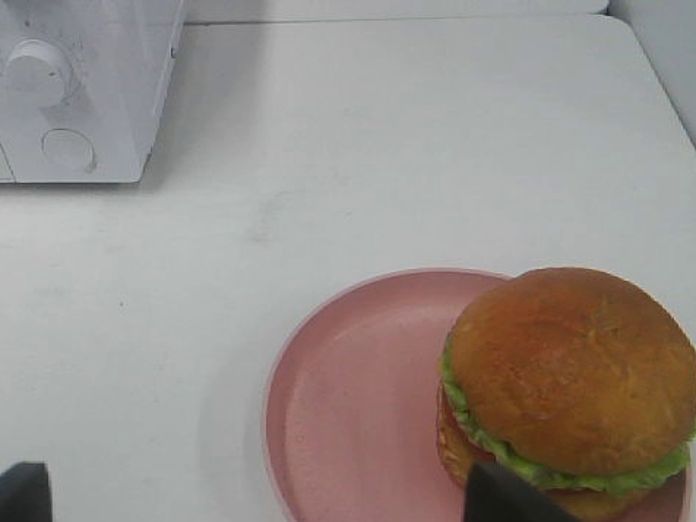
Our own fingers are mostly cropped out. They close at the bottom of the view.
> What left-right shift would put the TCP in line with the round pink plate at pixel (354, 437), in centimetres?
6 cm to the right to line up with the round pink plate at pixel (354, 437).
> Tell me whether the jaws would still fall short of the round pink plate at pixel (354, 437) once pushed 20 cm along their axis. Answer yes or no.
Yes.
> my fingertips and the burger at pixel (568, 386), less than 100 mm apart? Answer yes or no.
No.
